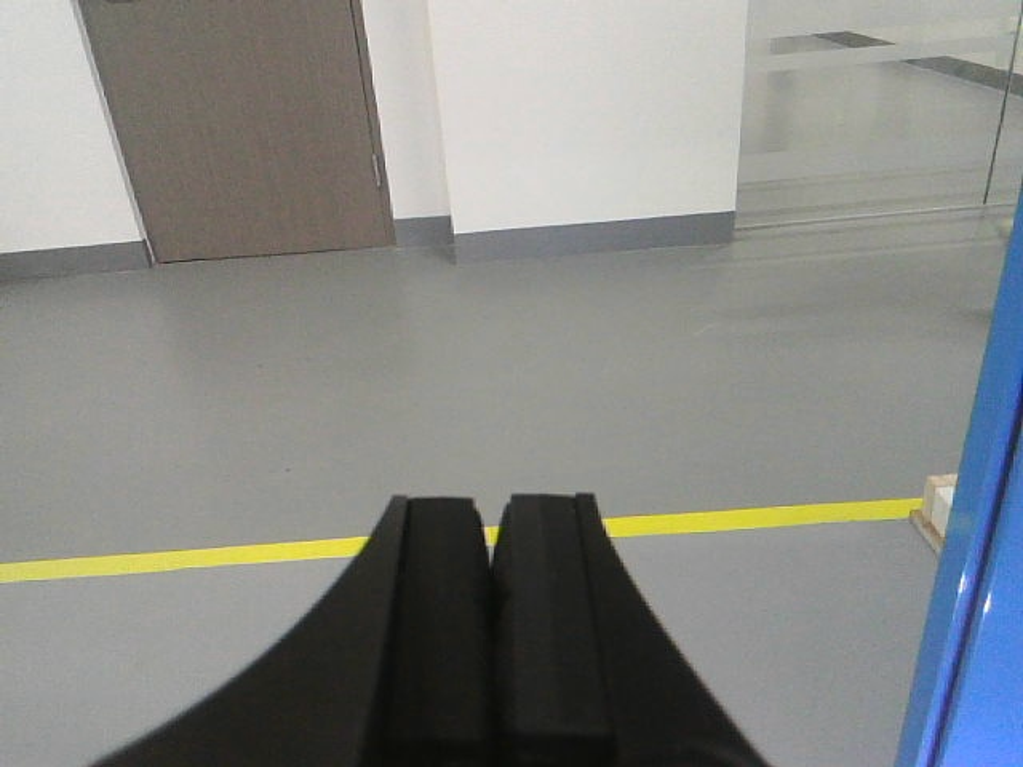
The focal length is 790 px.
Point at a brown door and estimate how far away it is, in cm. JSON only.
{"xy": [242, 127], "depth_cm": 269.9}
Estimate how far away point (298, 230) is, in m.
2.86
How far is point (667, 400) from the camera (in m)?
1.78
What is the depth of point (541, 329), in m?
2.15
